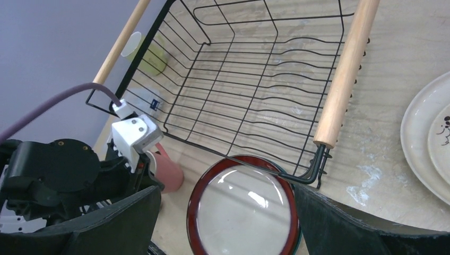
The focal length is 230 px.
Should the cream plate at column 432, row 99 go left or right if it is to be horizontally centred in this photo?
left

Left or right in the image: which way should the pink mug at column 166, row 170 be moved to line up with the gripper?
right

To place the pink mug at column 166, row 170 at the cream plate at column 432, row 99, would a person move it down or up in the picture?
up

